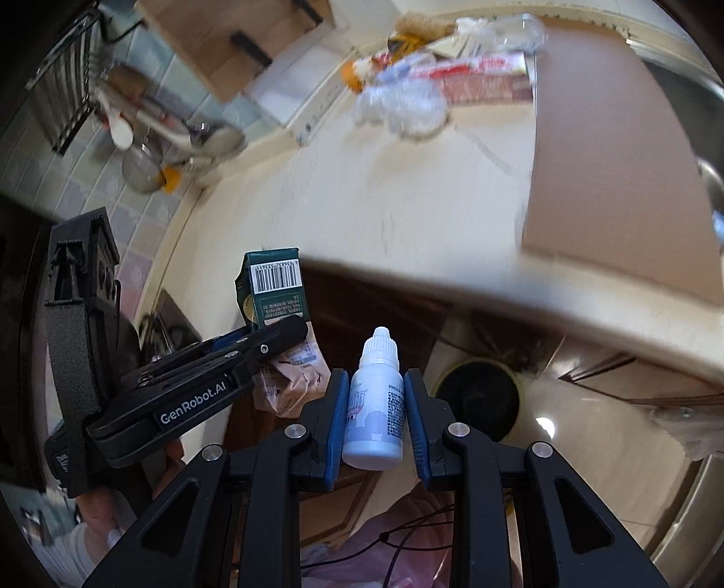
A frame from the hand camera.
1. Is it more than 4 inches from the camera to the point at (438, 452)? Reply YES or NO.
NO
2. Distance from camera to the point at (588, 438) minus distance to the point at (579, 304): what is it?
about 20.2 inches
3. Kindly provide the distance between the point at (485, 471) and the point at (588, 438).
about 40.4 inches
4. Can you tell how far the point at (299, 154) is from the camera?
about 15.8 inches
